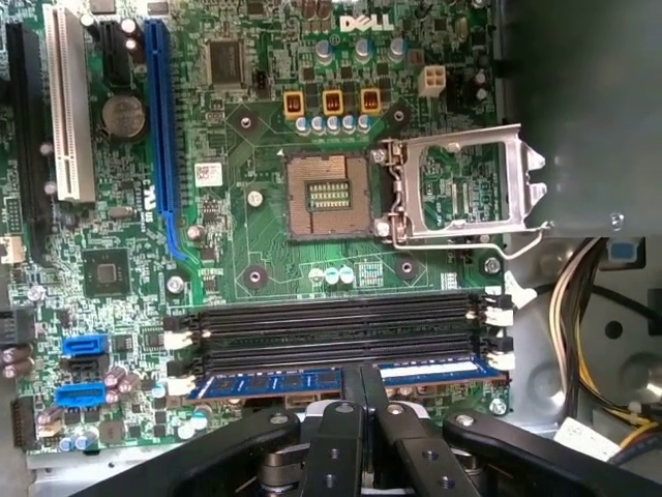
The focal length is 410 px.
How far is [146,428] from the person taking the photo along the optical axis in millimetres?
202

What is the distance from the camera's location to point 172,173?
0.19 metres

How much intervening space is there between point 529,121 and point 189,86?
0.16 meters

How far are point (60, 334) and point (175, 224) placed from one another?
0.263 feet

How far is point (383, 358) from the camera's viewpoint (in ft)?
0.65

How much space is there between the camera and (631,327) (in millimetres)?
221

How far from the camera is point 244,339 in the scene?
0.20 metres

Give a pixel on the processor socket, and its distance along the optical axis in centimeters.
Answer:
(329, 193), 20.1 centimeters

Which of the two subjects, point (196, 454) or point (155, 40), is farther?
point (155, 40)

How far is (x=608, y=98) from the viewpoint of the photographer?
14.0cm

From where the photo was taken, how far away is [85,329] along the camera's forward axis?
0.652ft

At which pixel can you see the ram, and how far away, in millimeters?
[277, 382], 184 millimeters

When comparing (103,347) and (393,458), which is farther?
(103,347)

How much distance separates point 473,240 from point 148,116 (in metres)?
0.17

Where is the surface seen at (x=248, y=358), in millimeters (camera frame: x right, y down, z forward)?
(-40, 51, 197)

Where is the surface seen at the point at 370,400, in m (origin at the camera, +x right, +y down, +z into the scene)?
(0.012, 0.046, 0.128)

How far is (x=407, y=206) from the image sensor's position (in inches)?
7.79

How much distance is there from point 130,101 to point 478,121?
169 mm

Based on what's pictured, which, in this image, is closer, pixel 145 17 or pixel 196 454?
pixel 196 454
